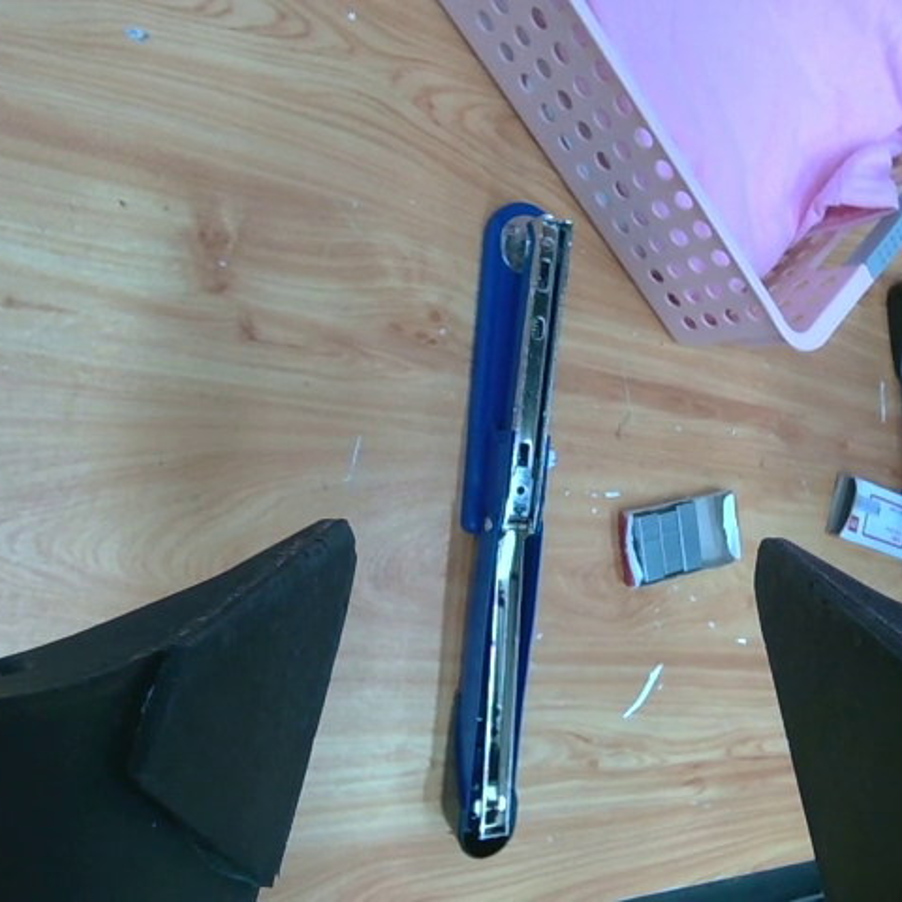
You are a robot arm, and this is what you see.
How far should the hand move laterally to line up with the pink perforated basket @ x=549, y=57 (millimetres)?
Left: 6 mm.
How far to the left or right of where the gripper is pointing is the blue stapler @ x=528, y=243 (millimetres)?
Left: 15 mm.
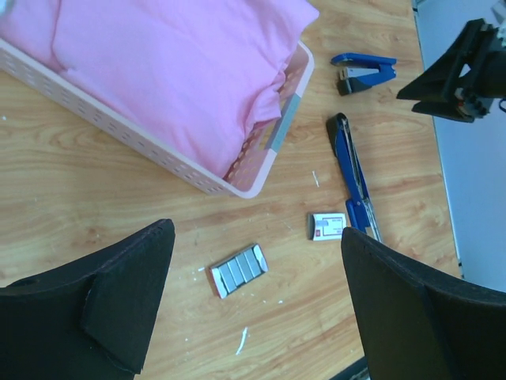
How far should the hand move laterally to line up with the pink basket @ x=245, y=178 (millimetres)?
Left: 16 mm.
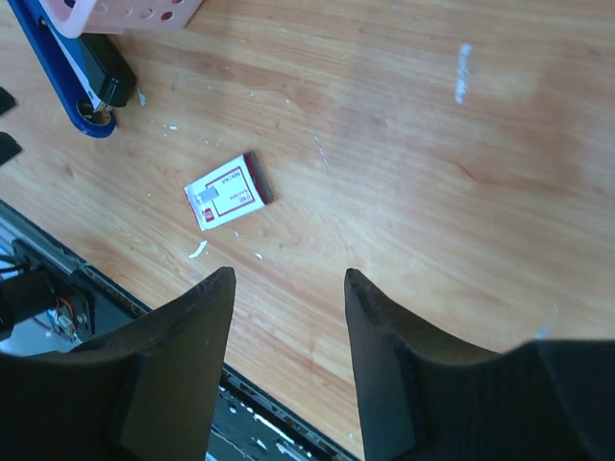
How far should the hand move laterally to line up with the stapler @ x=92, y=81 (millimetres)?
Left: 163 mm.
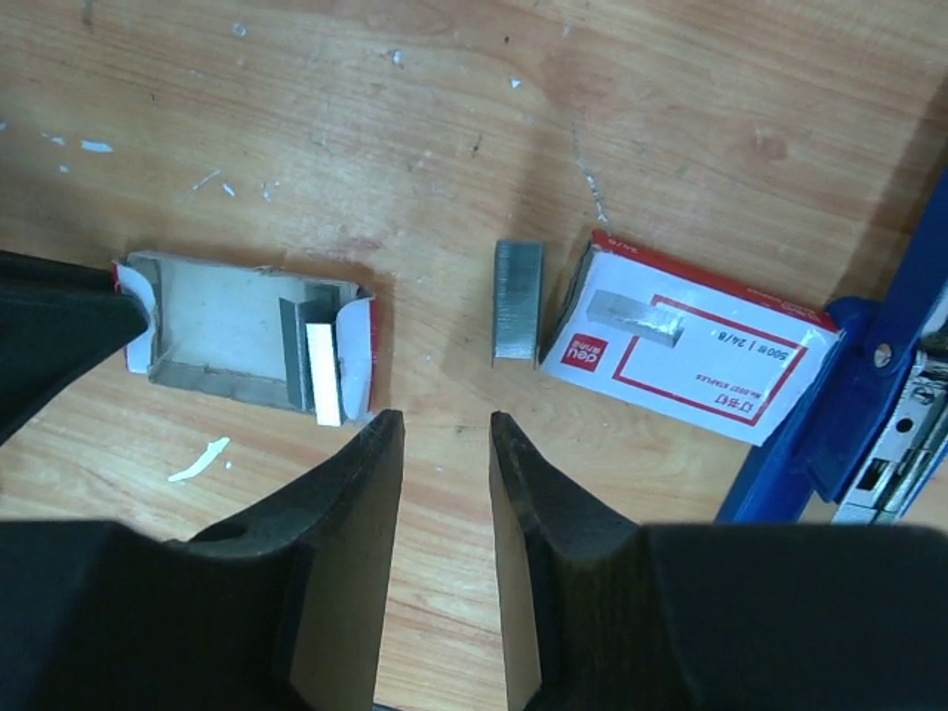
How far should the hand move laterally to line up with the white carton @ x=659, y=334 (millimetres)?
Right: 56 mm.
